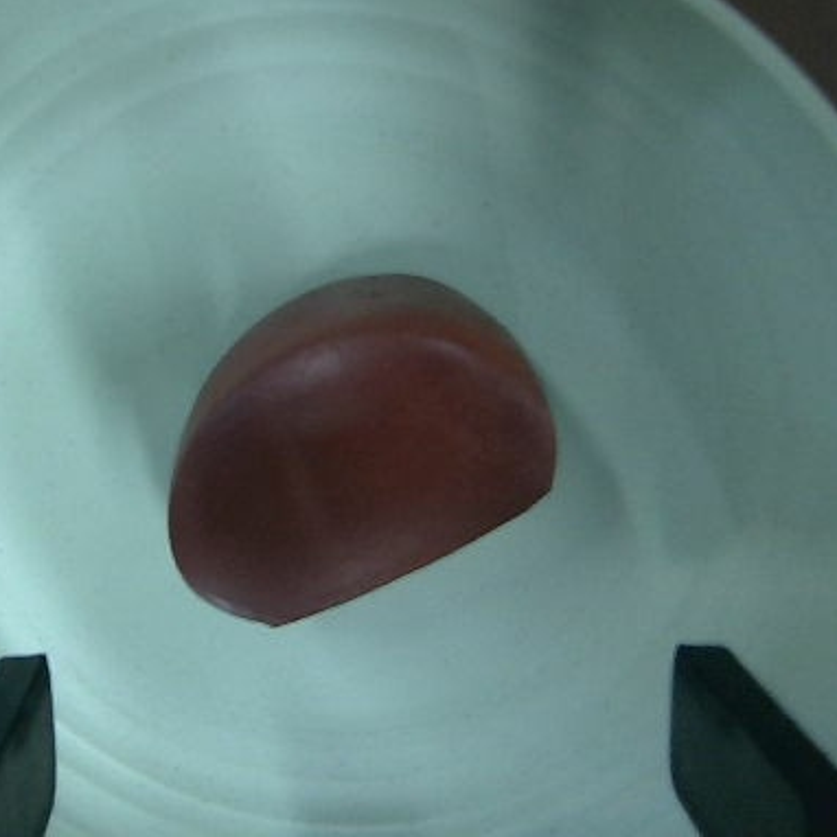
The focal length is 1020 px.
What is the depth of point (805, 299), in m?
0.161
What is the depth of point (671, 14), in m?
0.143
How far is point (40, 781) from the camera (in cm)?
13.9
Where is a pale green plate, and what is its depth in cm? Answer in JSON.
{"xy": [7, 224], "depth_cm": 18.3}
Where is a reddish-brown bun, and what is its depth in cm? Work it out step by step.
Location: (364, 441)
Edge pixels: (170, 528), (523, 351)
Apparent size = sqrt((523 - 170)^2 + (528 - 351)^2) = 395 px
Actual size: about 6.0 cm
Depth = focal length * actual size / apparent size = 1020 * 6.0 / 395 = 15.5 cm
